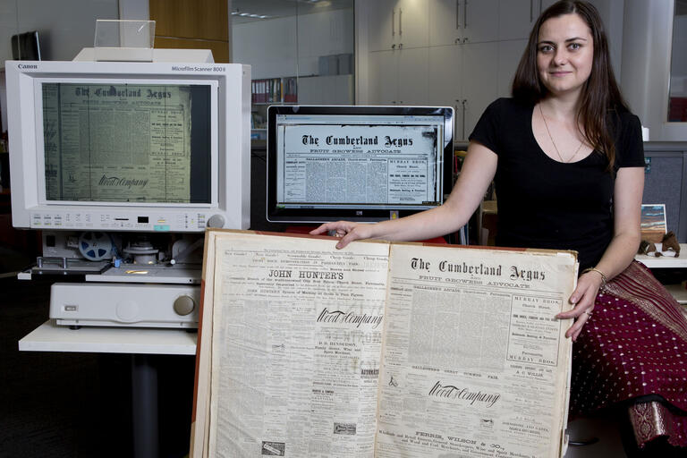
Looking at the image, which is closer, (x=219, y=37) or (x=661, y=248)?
(x=661, y=248)

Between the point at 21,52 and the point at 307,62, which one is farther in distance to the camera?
the point at 307,62

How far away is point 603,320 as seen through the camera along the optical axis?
121cm

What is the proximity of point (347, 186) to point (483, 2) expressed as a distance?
4849mm

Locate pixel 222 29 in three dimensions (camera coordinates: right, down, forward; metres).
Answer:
(-0.96, -1.59, 5.24)

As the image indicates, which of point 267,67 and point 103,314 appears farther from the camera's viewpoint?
point 267,67

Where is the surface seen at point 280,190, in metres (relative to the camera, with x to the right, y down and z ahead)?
(-0.16, -0.10, 1.67)

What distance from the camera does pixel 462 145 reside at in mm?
2879

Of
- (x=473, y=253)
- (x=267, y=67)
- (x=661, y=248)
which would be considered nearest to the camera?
(x=473, y=253)

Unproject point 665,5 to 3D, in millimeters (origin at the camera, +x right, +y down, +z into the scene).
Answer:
(2364, -1636, 4840)

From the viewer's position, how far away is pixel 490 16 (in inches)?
232

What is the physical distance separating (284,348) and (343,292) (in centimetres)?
14

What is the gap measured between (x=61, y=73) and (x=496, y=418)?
103 cm

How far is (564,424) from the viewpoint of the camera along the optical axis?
3.26 feet

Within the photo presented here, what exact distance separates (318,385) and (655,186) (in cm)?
173

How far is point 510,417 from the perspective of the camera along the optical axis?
101 cm

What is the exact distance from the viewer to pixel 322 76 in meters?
6.71

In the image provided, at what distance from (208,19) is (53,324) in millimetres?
4210

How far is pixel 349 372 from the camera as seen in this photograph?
1.07 m

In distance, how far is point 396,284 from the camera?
1052mm

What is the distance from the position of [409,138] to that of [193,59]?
562 millimetres

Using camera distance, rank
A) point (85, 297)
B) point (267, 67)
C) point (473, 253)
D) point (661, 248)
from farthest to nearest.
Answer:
point (267, 67) → point (661, 248) → point (85, 297) → point (473, 253)

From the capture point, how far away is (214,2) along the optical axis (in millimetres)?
5184
